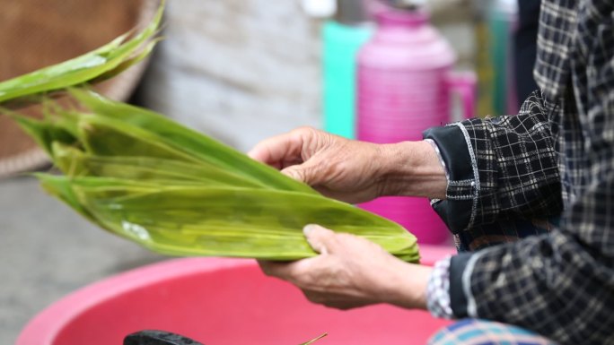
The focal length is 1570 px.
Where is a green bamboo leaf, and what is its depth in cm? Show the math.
Pixel: (229, 218)
Endpoints: (81, 204), (415, 239)
Apparent size = √((415 - 81)² + (239 - 204)²) = 336 px
Real size ≈ 31.3 cm
Depth = focal length × real size / apparent size = 1570 × 31.3 / 336 = 146.3 cm
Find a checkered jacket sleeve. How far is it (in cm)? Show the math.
Pixel: (498, 168)
Endpoints: (435, 208), (550, 134)
Apparent size = √((550 - 435)² + (208 - 134)²) = 137 px
Real size ≈ 14.4 cm
Depth = focal length × real size / apparent size = 1570 × 14.4 / 137 = 165.0 cm
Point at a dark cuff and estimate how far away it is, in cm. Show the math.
Pixel: (456, 176)
Endpoints: (449, 125), (460, 230)
Apparent size = √((460 - 449)² + (230 - 125)²) = 106 px
Real size ≈ 11.2 cm
Depth = focal length × real size / apparent size = 1570 × 11.2 / 106 = 165.9 cm
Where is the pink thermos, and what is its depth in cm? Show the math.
Pixel: (408, 101)
Endpoints: (405, 10), (419, 241)
Apparent size = √((419 - 405)² + (241 - 10)²) = 231 px
Real size ≈ 39.8 cm
Depth = focal length × real size / apparent size = 1570 × 39.8 / 231 = 270.5 cm
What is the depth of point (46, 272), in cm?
285.6
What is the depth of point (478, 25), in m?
3.067
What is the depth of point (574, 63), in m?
1.431
